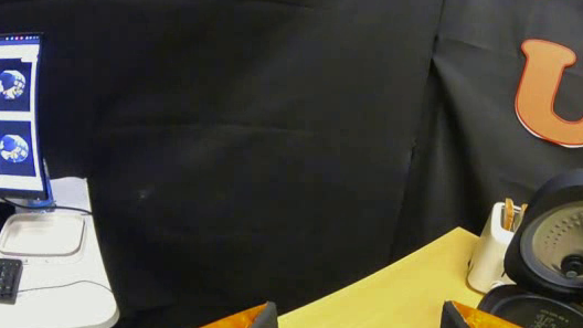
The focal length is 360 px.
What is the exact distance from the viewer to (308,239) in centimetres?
101.6

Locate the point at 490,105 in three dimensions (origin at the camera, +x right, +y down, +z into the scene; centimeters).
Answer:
(56.0, -19.4, 87.3)

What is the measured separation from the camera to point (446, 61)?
94.4 cm

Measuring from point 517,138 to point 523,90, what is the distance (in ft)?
0.525

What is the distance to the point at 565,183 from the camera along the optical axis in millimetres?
302

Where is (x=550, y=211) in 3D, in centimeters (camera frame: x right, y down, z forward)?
(30.0, 6.6, 32.8)

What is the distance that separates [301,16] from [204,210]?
56.7 centimetres

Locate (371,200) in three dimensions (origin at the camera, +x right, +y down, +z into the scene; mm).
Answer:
(245, 129, 1062)

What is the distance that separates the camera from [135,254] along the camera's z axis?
792 mm

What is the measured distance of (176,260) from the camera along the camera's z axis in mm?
849

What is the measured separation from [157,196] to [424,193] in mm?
798

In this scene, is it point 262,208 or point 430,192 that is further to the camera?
point 430,192

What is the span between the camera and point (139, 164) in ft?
2.386

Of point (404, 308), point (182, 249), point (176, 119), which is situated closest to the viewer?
point (404, 308)

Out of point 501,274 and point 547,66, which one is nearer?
point 501,274

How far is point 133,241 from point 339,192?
58.5 centimetres

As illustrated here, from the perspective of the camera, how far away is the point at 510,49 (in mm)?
807

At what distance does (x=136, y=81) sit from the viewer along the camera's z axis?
2.154ft

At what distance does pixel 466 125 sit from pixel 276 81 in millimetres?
567

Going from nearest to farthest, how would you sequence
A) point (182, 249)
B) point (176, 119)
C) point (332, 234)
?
point (176, 119), point (182, 249), point (332, 234)

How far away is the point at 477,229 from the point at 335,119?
577 millimetres

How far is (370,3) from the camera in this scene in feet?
2.658

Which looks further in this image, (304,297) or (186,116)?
(304,297)
